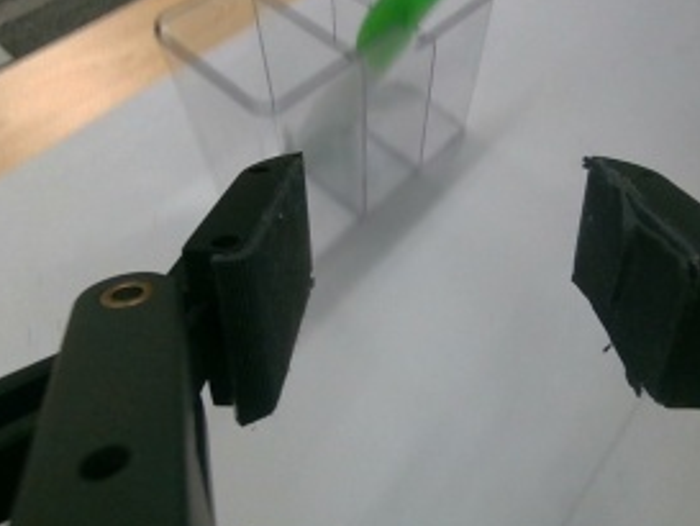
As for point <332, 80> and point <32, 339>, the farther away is point <32, 339>.
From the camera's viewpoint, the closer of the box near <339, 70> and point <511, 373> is the box near <339, 70>.
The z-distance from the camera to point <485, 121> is 30 centimeters.
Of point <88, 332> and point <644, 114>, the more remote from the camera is point <644, 114>.
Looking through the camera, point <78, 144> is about 31 centimeters away.
